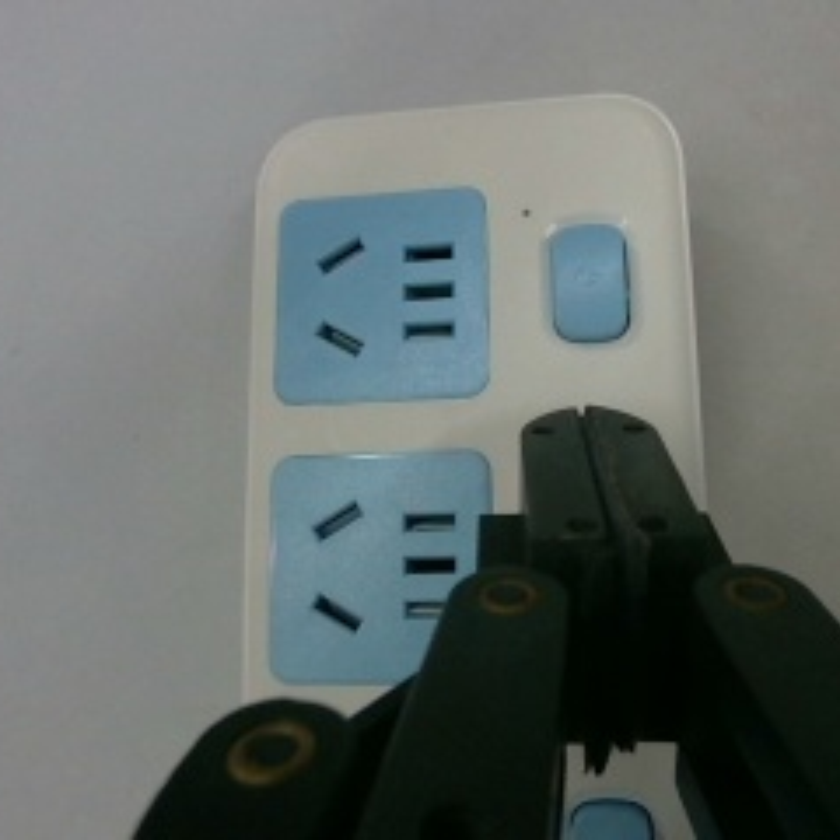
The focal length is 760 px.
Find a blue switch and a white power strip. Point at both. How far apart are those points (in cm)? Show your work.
Blue switch: pixel (589, 278), depth: about 11.9 cm
White power strip: pixel (481, 351), depth: about 12.0 cm
Offset in the image plane: about 2.1 cm
Depth offset = 12.0 - 11.9 = 0.1 cm
Straight-line distance = sqrt(offset in the image plane^2 + depth offset^2) = sqrt(2.1^2 + 0.1^2) = 2.1 cm
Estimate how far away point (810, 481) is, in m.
0.14
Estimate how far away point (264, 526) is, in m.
0.12
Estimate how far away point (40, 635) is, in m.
0.15
